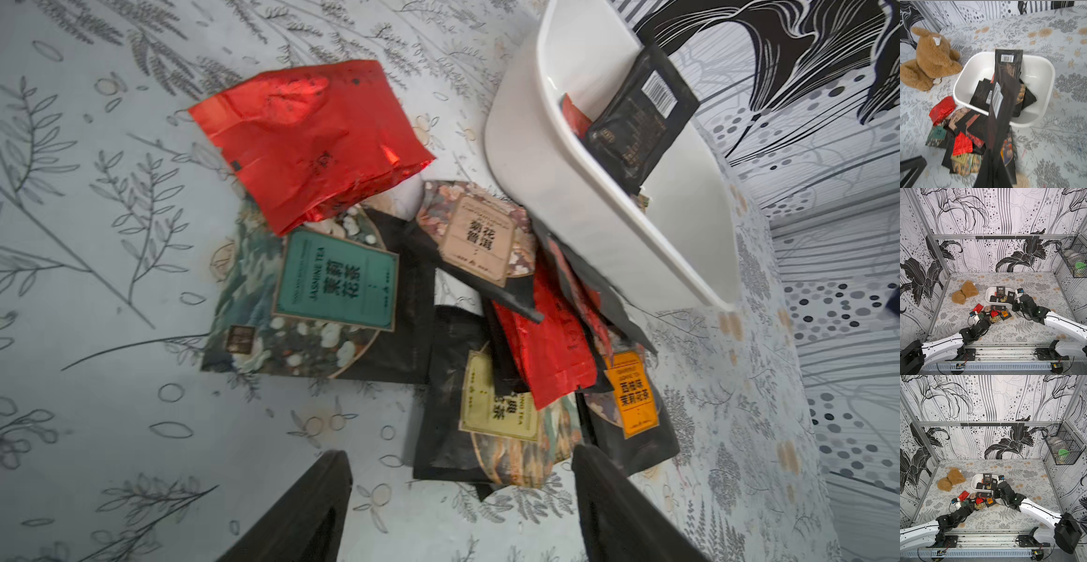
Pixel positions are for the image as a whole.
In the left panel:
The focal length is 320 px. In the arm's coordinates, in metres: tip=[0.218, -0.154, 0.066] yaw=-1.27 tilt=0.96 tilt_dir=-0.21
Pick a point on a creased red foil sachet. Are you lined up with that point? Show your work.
Creased red foil sachet: at (312, 141)
Going straight down, the gripper lands at: (382, 442)
Error right in the image ≈ -0.048 m
Error up in the image ≈ 0.112 m
Image right, in the arm's axes = (cos(yaw), sin(yaw)) = (cos(-1.27), sin(-1.27)) = (0.296, -0.955)
Image up, in the arm's axes = (-sin(yaw), cos(yaw)) = (0.955, 0.296)
Move = error right × image right + error up × image up = -0.048 × (0.296, -0.955) + 0.112 × (0.955, 0.296) = (0.093, 0.079) m
New position = tip + move = (0.218, -0.154) + (0.093, 0.079) = (0.311, -0.075) m
Distance to move = √(0.093² + 0.079²) = 0.122 m
Lined up (within 0.02 m)? 0.122 ≥ 0.02, so no
